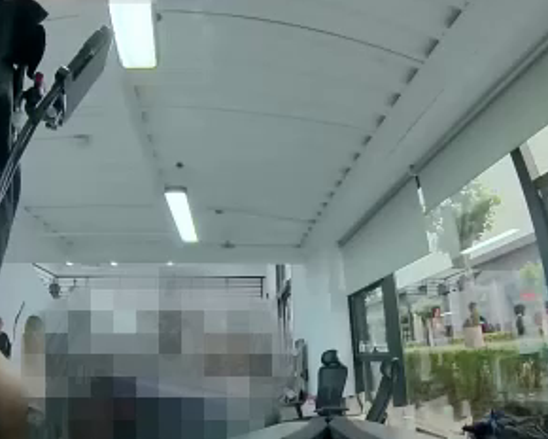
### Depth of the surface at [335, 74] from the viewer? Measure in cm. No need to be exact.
184 centimeters

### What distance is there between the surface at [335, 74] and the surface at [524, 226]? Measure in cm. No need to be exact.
150 centimeters

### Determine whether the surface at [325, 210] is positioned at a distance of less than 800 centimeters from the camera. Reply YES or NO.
YES

